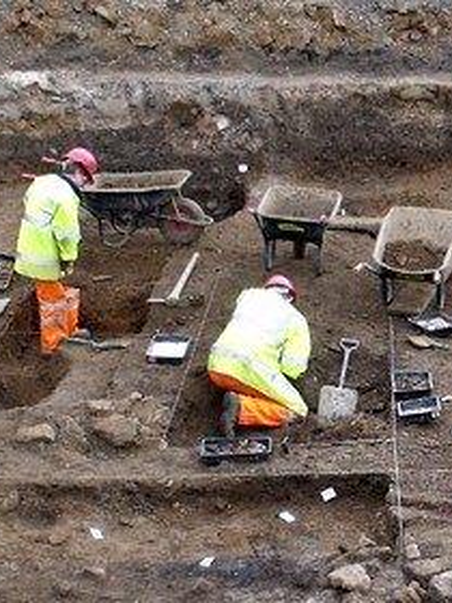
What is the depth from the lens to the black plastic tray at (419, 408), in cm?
843.8
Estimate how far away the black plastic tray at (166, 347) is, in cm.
939.1
